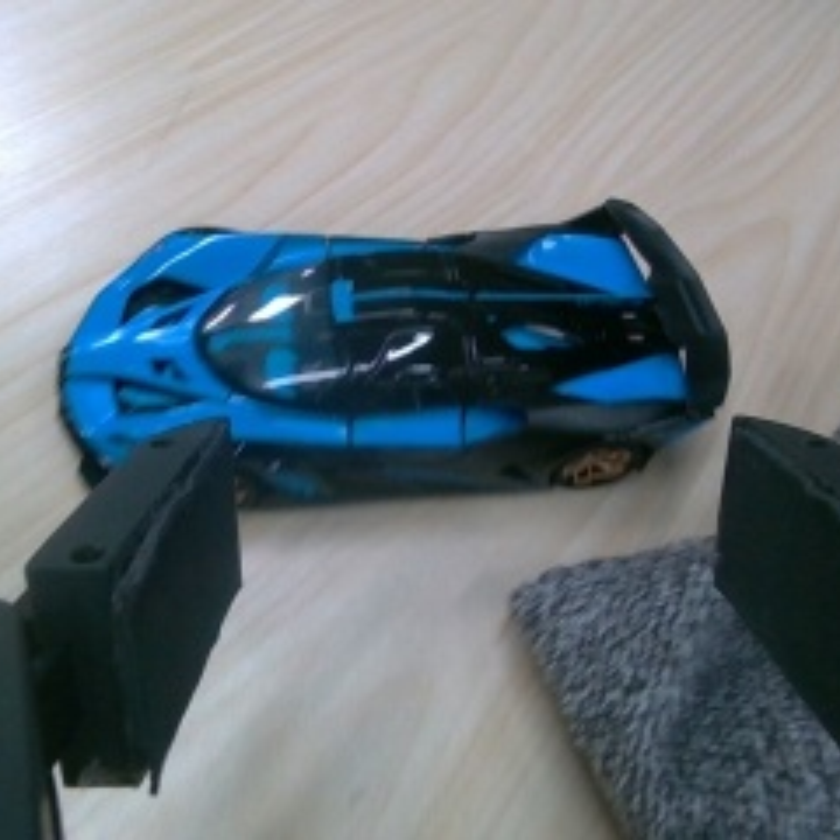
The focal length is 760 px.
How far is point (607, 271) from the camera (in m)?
0.190
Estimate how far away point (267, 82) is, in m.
0.257
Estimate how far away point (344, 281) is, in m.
0.169
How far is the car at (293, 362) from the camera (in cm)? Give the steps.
Physical size: about 15.0 cm
Endpoints: (62, 378), (722, 335)
Size in pixels = sqrt((722 - 62)^2 + (378 - 335)^2) = 661 px
Depth = focal length * physical size / size in pixels = 760 * 15.0 / 661 = 17.2 cm
